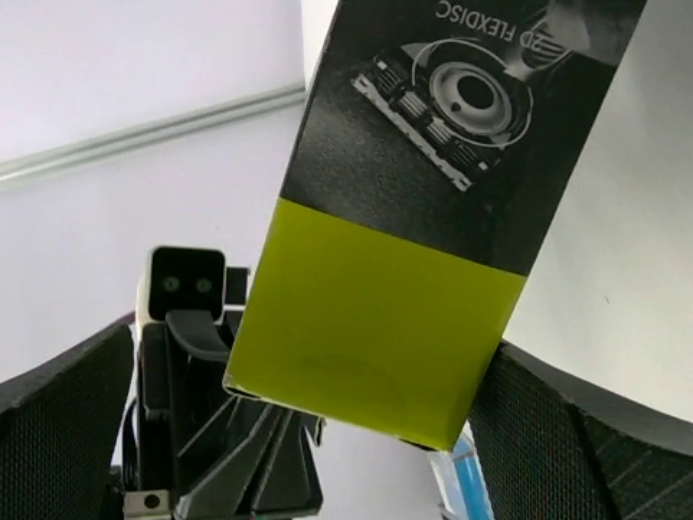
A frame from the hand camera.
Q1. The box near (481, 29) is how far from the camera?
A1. 10.2 centimeters

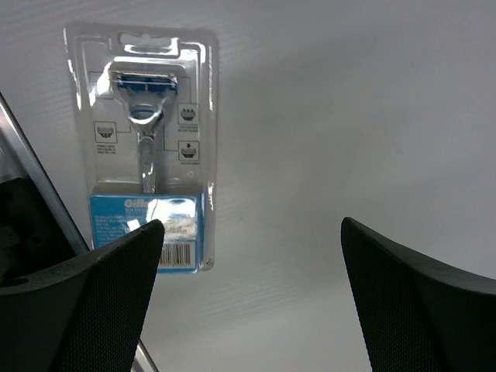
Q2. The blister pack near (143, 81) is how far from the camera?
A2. 21.4 centimeters

